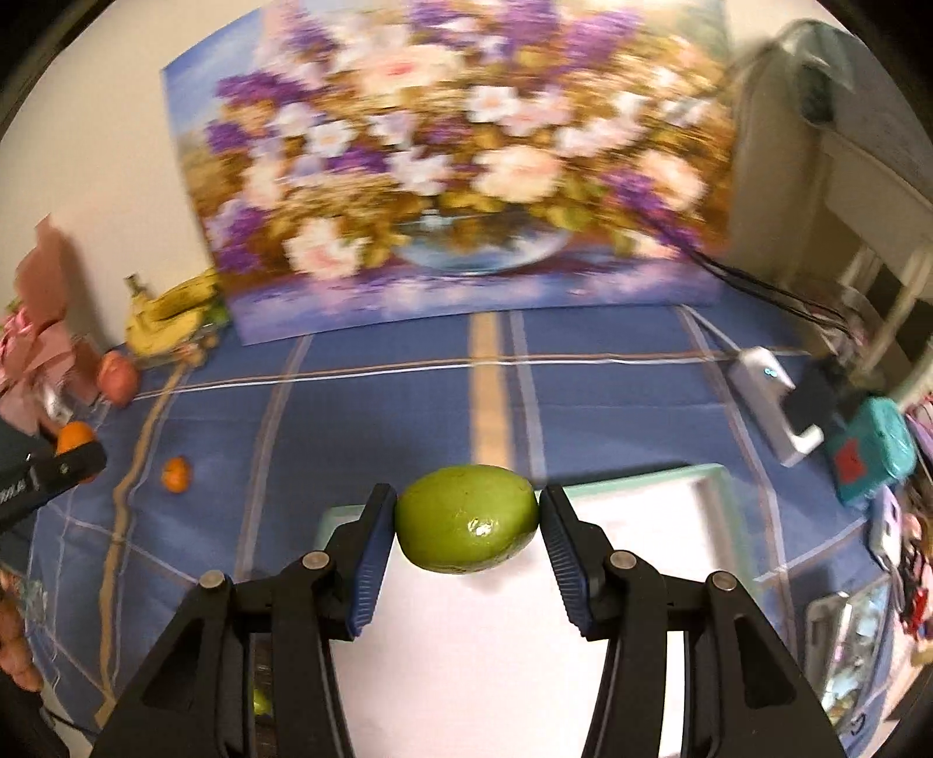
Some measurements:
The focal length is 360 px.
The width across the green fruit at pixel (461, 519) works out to 4.5 centimetres.
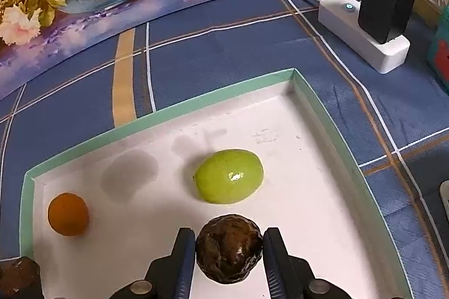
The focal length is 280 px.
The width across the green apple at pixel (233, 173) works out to 4.9 centimetres.
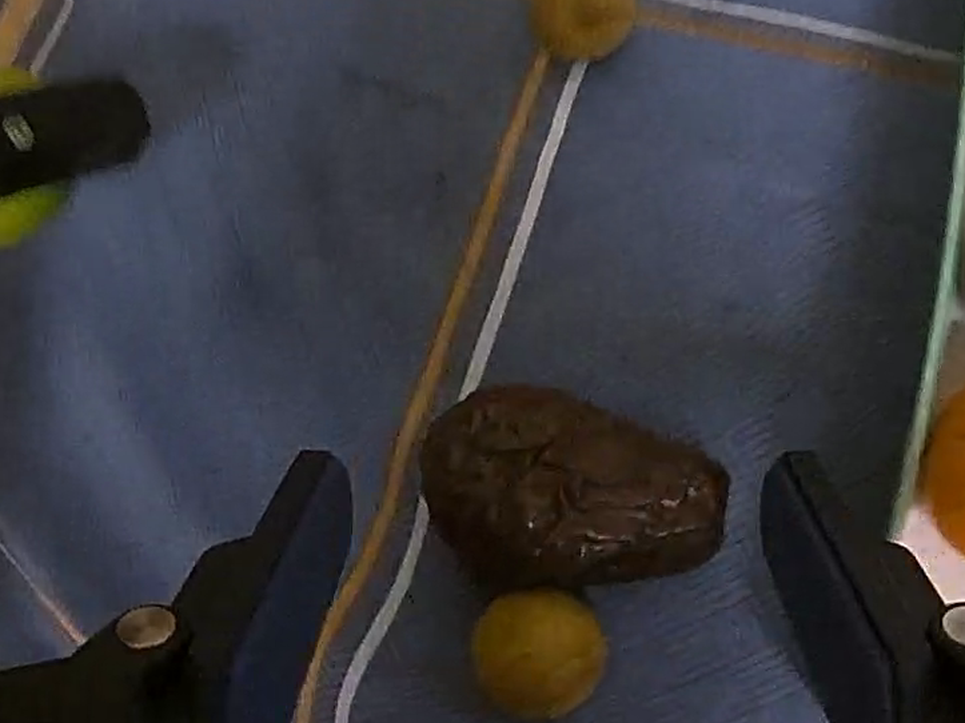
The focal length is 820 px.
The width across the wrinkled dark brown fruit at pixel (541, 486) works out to 3.4 centimetres.
